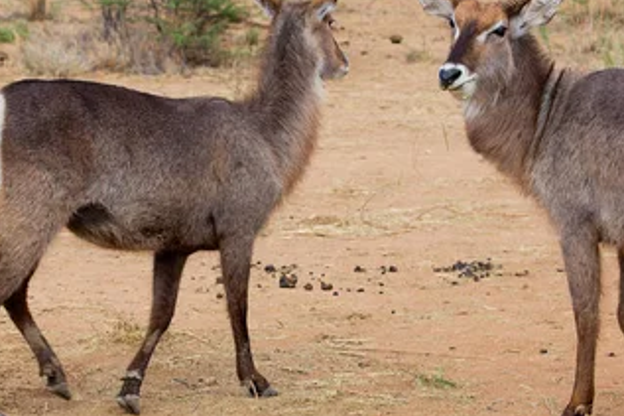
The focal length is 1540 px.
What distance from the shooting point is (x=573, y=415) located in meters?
5.94

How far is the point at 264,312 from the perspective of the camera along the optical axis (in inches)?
305

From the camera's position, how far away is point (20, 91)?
608 centimetres

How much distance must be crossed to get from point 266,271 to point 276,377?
180 centimetres

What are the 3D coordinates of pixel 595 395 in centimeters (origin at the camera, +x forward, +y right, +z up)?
(647, 119, -78)

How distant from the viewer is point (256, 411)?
20.4ft

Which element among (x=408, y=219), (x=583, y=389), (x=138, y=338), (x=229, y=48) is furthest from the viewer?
(x=229, y=48)

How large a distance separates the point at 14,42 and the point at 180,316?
9.21 m

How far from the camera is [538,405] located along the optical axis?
631 centimetres

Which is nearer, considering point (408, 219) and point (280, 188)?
point (280, 188)

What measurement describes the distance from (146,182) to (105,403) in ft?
3.04

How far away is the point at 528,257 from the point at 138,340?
256 cm

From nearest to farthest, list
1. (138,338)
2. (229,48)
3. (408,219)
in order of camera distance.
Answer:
(138,338), (408,219), (229,48)

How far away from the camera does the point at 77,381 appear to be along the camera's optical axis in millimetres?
6682

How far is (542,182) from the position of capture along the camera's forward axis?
6.16m

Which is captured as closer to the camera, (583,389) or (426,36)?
(583,389)

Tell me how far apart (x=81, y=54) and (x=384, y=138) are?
410 centimetres

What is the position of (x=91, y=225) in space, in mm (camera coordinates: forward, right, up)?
(6228, -891, -71)

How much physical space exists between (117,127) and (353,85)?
8.00 m

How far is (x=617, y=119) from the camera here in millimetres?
5922

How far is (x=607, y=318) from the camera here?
25.5ft

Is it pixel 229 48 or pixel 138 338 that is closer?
pixel 138 338

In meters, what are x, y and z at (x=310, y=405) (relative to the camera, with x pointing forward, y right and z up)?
(6.31, -0.01, -0.80)
